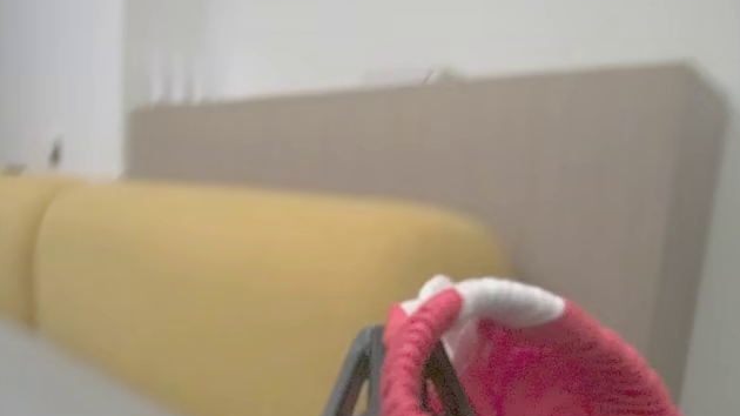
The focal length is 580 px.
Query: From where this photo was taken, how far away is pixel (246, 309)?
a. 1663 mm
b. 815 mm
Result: b. 815 mm
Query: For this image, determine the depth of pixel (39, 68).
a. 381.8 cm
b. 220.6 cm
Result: b. 220.6 cm
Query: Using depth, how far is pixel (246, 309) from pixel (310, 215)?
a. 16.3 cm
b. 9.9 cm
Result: a. 16.3 cm
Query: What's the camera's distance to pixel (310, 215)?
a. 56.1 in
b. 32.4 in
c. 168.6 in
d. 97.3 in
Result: b. 32.4 in
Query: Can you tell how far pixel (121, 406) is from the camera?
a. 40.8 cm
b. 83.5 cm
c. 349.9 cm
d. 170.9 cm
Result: b. 83.5 cm
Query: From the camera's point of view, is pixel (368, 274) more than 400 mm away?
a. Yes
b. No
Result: a. Yes
